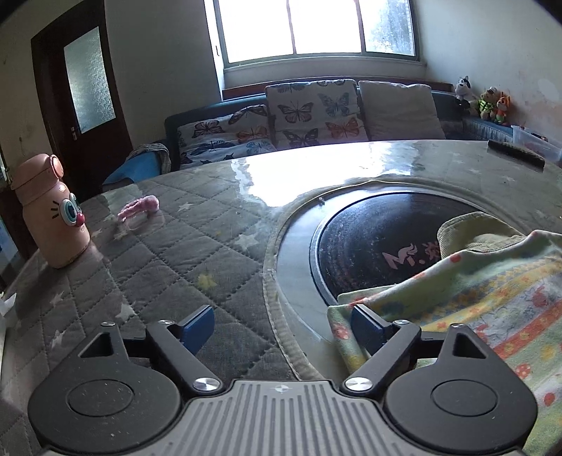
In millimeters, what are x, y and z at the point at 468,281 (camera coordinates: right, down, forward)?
(133, 25, 151)

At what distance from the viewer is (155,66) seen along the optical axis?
1.332m

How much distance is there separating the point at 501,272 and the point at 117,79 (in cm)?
219.4

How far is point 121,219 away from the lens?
31.2 cm

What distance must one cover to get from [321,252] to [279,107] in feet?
4.989

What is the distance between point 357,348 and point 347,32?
2809 mm

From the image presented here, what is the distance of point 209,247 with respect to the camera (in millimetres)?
243

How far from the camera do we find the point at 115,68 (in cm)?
125.3

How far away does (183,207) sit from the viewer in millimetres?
327

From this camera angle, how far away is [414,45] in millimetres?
1839

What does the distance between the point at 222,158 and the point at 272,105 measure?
49.2 centimetres

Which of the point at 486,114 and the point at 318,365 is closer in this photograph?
the point at 318,365

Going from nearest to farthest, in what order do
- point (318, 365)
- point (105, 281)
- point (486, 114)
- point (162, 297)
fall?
point (318, 365) → point (162, 297) → point (105, 281) → point (486, 114)

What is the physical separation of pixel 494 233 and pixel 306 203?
0.207 metres

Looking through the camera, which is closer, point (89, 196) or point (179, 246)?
point (179, 246)

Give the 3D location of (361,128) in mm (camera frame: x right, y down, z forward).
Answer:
(510, -763, 1515)

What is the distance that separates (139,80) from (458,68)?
2.591m

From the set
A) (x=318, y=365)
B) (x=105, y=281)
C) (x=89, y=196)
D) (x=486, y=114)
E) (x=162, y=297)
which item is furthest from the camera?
(x=89, y=196)

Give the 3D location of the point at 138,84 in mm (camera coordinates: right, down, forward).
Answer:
(-1045, -1166, 1376)

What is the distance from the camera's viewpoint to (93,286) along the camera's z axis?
8.44 inches

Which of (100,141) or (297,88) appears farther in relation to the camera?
(100,141)

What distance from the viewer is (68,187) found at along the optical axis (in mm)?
1687

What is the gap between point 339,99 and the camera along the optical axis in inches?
56.70
